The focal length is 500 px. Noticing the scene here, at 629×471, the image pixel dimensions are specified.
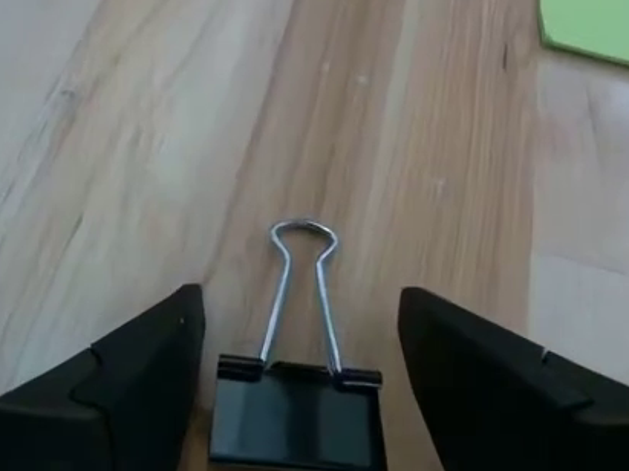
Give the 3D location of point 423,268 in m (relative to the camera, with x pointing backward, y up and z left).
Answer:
(-0.105, -0.007, -0.022)

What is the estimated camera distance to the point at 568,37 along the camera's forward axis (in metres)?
0.137

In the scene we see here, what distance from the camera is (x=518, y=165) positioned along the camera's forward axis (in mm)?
119

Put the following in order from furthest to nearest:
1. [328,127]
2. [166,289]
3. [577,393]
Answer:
[328,127] > [166,289] > [577,393]

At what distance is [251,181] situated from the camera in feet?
0.341

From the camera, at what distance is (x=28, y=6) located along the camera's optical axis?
0.109 metres

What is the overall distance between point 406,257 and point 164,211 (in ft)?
0.166

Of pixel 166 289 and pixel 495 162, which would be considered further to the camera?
pixel 495 162

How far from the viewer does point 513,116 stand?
0.126 meters

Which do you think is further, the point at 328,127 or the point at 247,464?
the point at 328,127

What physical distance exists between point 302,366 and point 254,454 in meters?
0.017

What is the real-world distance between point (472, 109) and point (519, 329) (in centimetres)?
5.3

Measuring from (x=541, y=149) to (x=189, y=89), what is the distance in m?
0.085

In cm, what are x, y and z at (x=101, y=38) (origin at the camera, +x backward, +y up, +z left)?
(-11.0, 4.6, 5.0)

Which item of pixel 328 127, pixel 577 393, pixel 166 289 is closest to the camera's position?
pixel 577 393

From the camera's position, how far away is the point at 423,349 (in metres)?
0.095

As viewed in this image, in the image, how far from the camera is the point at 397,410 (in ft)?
0.316

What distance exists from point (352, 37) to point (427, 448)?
9.5 cm

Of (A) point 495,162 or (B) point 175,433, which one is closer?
(B) point 175,433

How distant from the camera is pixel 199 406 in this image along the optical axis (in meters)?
0.090

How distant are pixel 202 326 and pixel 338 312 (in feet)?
0.089

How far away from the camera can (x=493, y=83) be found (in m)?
0.128

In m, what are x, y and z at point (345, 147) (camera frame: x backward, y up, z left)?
(-0.111, 0.020, -0.006)
